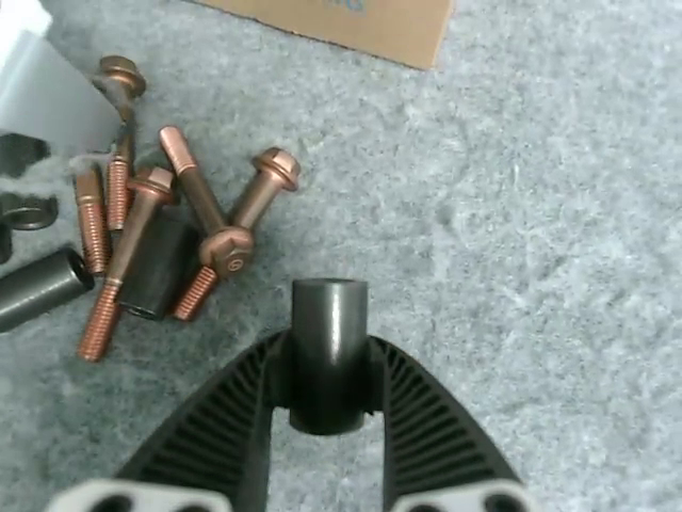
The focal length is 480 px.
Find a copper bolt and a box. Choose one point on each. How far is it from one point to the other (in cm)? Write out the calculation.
Copper bolt: pixel (88, 181), depth ~ 18.7 cm
Box: pixel (401, 31), depth ~ 20.4 cm
Gap in the image plane ~ 13.9 cm
Depth gap = 20.4 - 18.7 = 1.7 cm
Distance = sqrt(gap in the image plane**2 + depth gap**2) = sqrt(13.9**2 + 1.7**2) = 14.0 cm
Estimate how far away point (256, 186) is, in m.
0.188
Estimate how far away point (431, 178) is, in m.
0.202
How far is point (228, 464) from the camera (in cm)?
8.3
